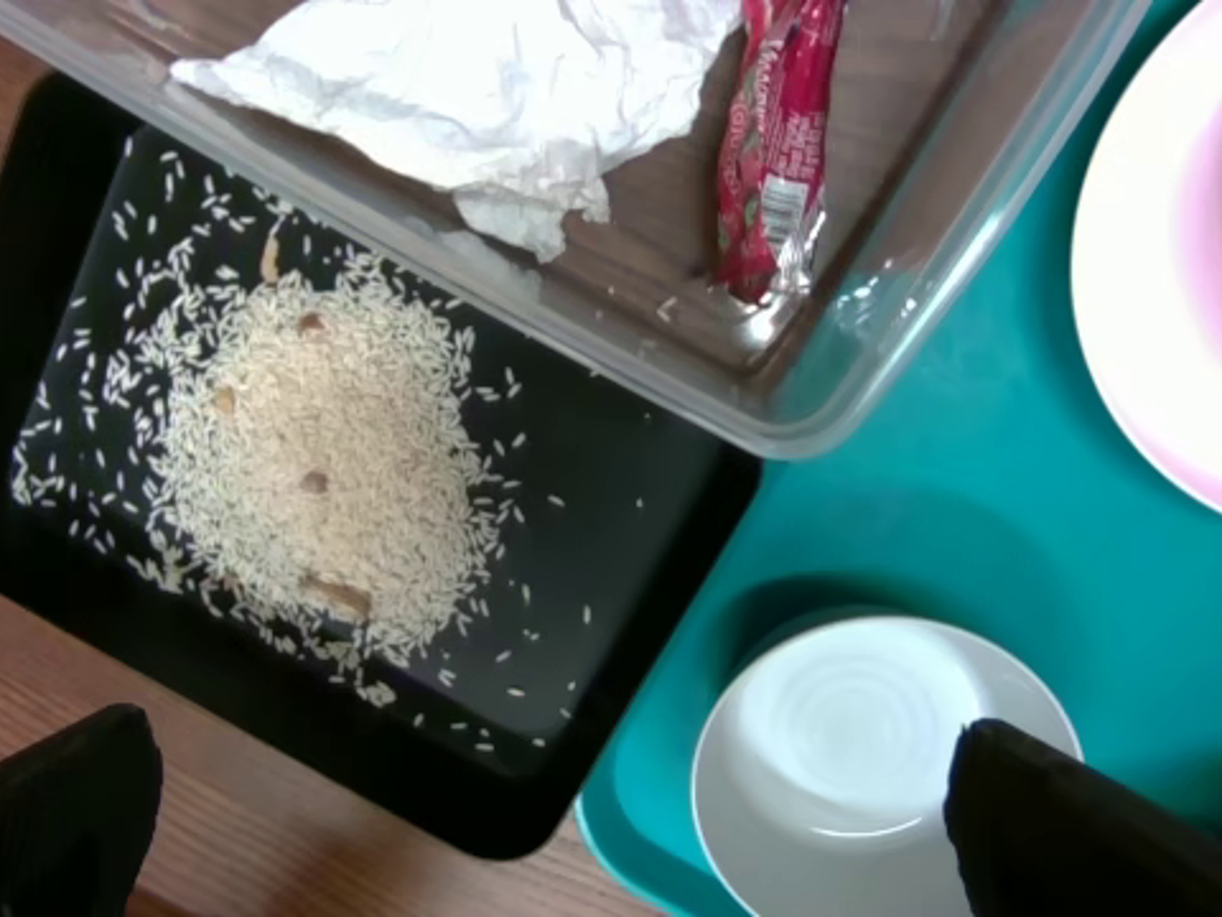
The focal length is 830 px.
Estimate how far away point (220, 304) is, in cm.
31.4
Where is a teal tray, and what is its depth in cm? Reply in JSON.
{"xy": [989, 518], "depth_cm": 29.1}
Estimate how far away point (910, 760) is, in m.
0.30
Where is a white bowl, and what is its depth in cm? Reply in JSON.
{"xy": [841, 717], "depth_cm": 30.4}
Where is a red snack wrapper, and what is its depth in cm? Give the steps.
Location: (772, 154)
Edge pixels: (723, 144), (824, 154)
Span in the image = sqrt((824 - 723)^2 + (154 - 144)^2) = 101 px
Physical span: about 3.0 cm
Depth = focal length * physical span / span in the image = 830 * 3.0 / 101 = 24.7 cm
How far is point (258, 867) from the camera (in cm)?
35.2
